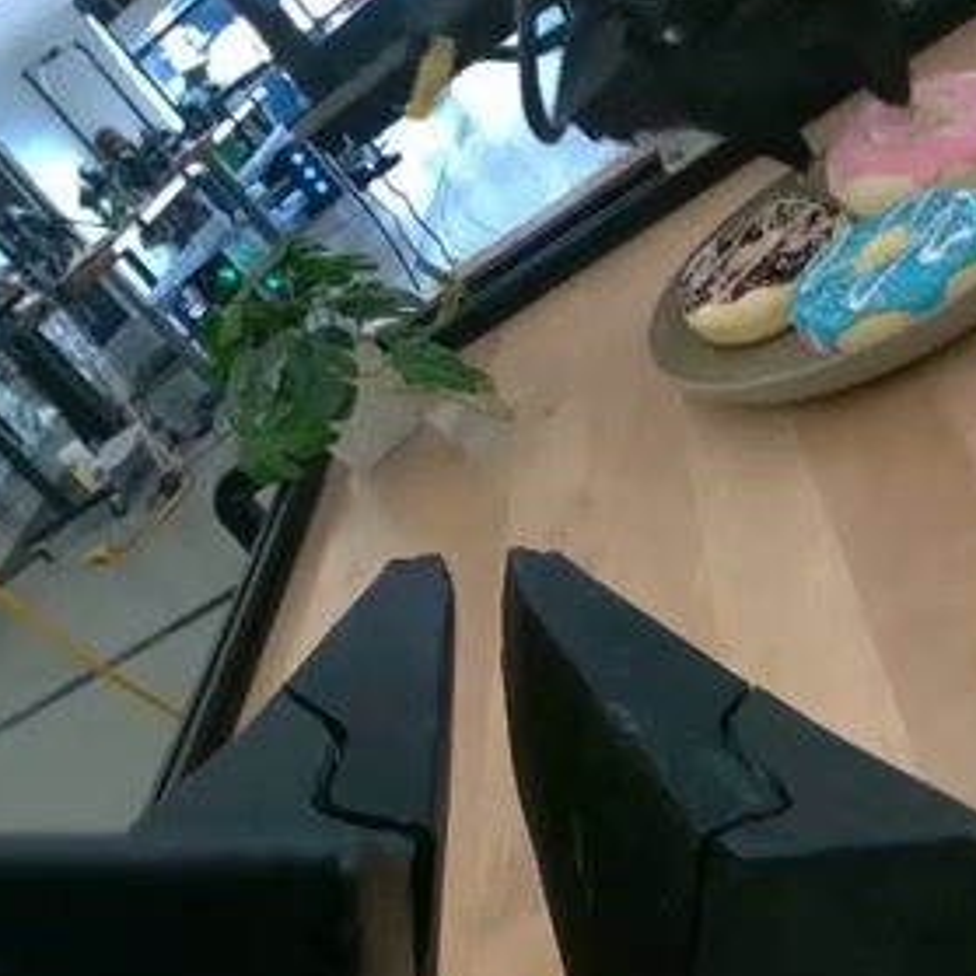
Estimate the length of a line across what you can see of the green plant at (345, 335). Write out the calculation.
Physical size ≈ 12.1 cm
Opposite edges: (226, 385), (420, 305)
Apparent size = √((420 - 226)² + (385 - 305)²) = 210 px
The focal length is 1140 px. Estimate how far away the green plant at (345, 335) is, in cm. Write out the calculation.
Depth = focal length · physical size / apparent size = 1140 · 12.1 / 210 = 65.7 cm
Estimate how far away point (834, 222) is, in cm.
46.4
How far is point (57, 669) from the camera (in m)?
3.040
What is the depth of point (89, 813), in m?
2.286
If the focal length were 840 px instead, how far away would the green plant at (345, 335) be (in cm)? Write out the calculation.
Depth = focal length · physical size / apparent size = 840 · 12.1 / 210 = 48.4 cm
